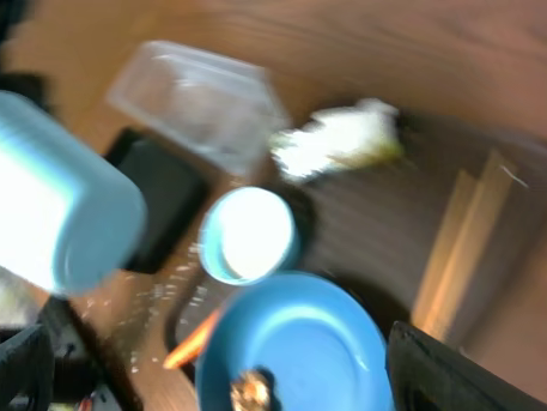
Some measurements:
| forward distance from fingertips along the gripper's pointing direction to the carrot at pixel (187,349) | 28.7 centimeters. |
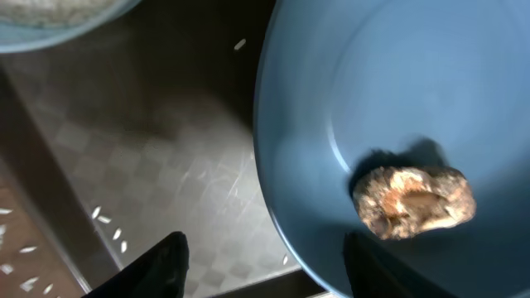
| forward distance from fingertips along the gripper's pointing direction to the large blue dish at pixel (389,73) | 6.8 centimeters. |
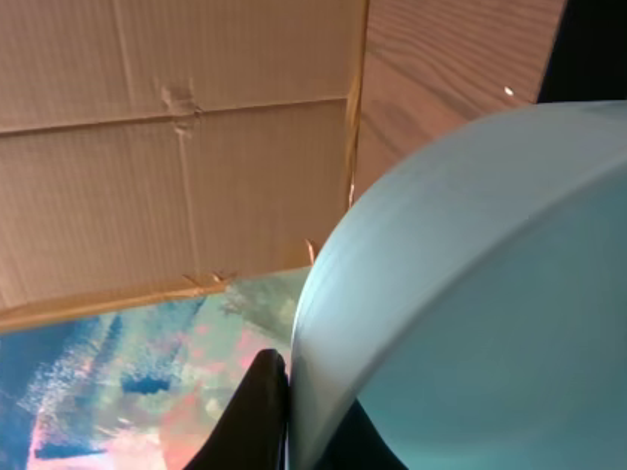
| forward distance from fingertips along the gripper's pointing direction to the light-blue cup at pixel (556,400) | 2.3 centimeters. |
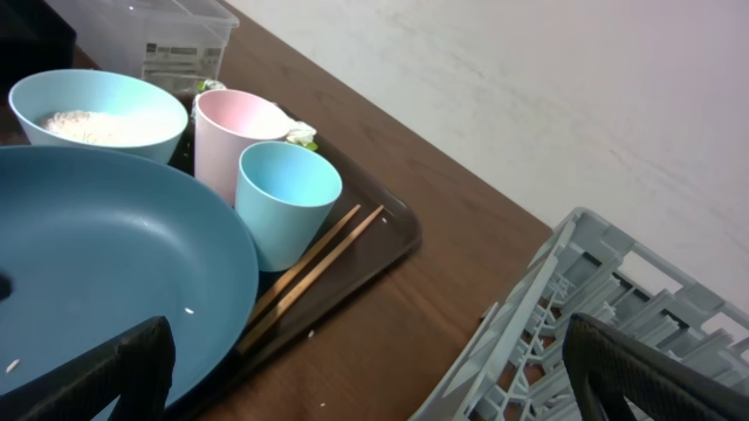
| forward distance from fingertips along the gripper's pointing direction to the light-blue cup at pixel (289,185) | 22.1 centimeters. |
